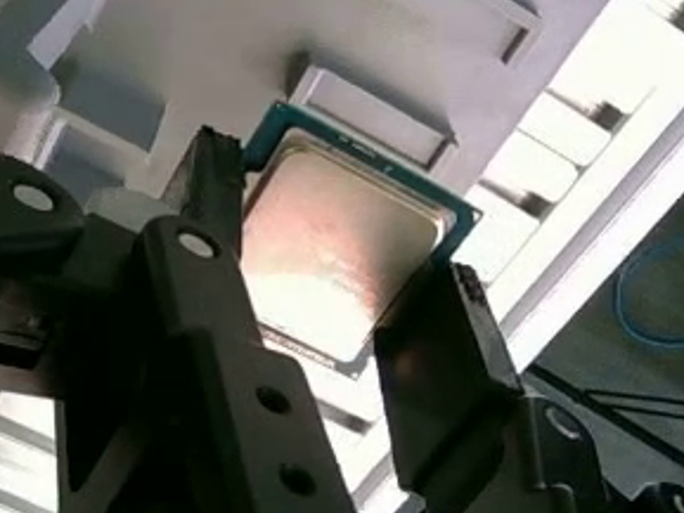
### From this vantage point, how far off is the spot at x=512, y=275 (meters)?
0.366 meters

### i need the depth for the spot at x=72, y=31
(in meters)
0.259 meters

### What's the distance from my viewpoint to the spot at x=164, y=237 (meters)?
0.110 meters

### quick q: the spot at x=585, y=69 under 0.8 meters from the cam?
yep

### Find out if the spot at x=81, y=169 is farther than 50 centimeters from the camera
nope

